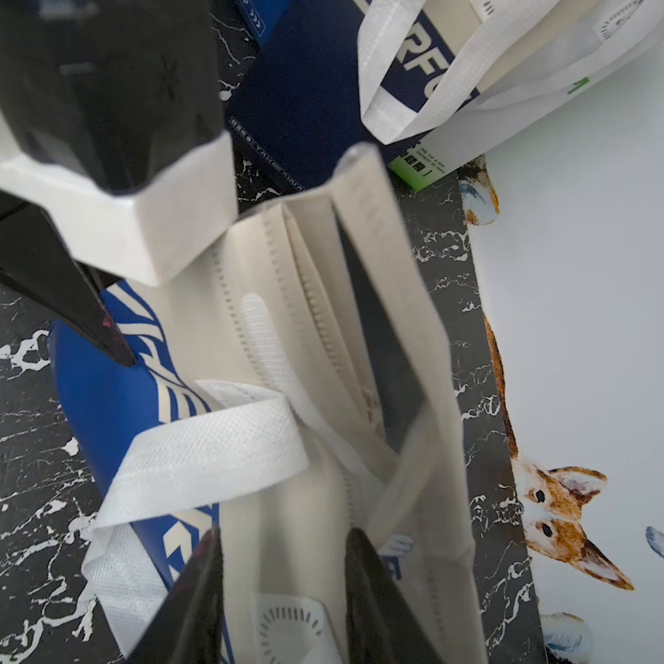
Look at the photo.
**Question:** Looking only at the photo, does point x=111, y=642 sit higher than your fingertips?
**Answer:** no

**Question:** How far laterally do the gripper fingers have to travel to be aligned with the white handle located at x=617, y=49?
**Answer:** right by 0.24 meters

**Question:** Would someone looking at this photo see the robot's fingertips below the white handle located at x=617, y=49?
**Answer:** yes

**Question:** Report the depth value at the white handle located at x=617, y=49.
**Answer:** 0.27 meters

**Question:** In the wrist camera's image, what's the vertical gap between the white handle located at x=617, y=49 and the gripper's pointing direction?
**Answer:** up by 0.14 meters

